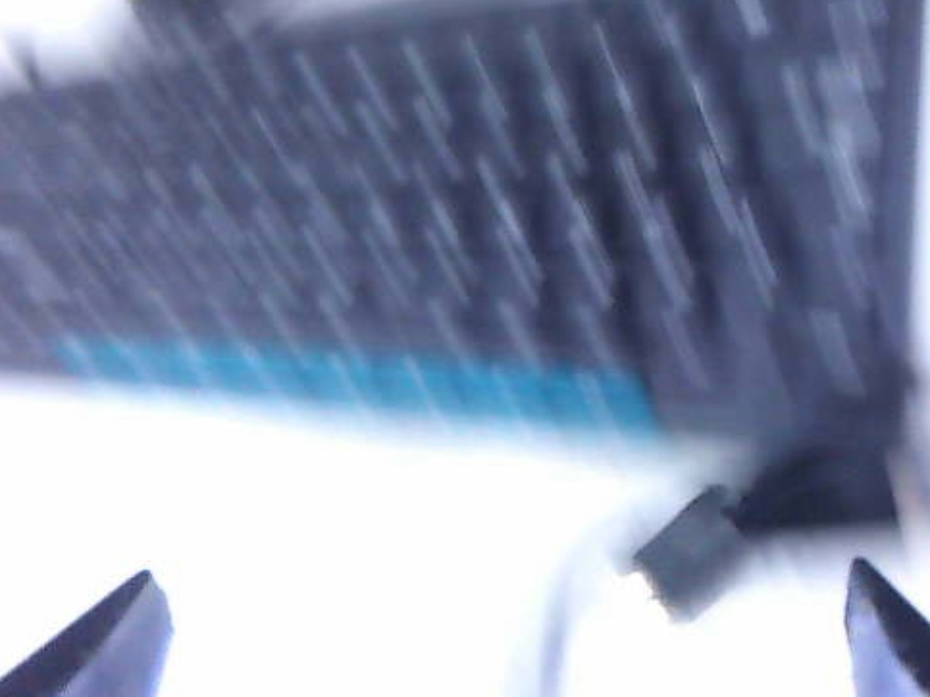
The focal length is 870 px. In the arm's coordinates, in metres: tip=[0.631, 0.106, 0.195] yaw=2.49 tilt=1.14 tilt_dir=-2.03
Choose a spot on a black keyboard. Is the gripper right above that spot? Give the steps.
Black keyboard: at (617, 210)
Going straight down, the gripper lands at: (741, 666)
Error right in the image: about -0.016 m
Error up in the image: about 0.092 m
Image right, in the arm's axes = (cos(yaw), sin(yaw)) = (cos(2.49), sin(2.49)) = (-0.795, 0.606)
Image up, in the arm's axes = (-sin(yaw), cos(yaw)) = (-0.606, -0.795)
Move = error right * image right + error up * image up = -0.016 * (-0.795, 0.606) + 0.092 * (-0.606, -0.795) = (-0.043, -0.083) m
New position = tip + move = (0.631, 0.106) + (-0.043, -0.083) = (0.588, 0.023) m
Length of the move = sqrt((-0.043)^2 + (-0.083)^2) = 0.093 m
Lined up (within 0.02 m)? 0.093 >= 0.02, so no
